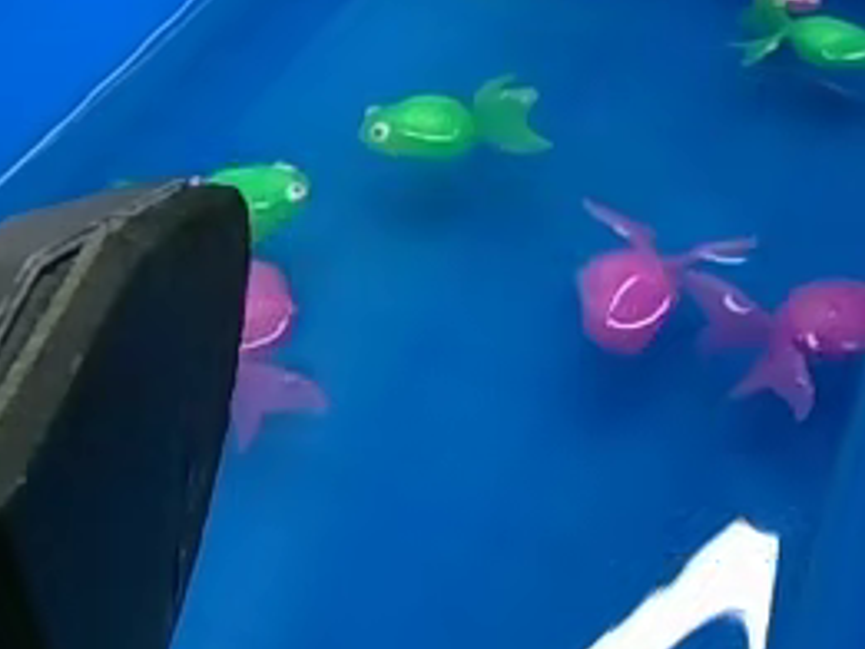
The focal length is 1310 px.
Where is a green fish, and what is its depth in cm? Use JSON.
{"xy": [422, 127], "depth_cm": 27.5}
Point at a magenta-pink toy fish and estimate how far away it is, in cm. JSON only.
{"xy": [628, 286], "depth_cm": 24.8}
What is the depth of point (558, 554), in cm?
21.5
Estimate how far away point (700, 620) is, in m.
0.210
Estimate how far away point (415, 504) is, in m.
0.218
